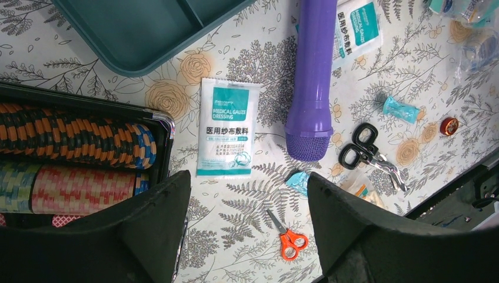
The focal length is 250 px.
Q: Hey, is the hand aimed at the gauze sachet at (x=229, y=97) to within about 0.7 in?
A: Nope
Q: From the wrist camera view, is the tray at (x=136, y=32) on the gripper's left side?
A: Yep
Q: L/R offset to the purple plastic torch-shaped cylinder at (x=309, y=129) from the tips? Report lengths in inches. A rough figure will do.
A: Right 2 in
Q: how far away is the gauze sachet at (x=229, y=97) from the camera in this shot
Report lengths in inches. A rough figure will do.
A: About 10 in
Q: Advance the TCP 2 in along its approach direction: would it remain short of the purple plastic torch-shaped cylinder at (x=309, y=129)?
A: Yep
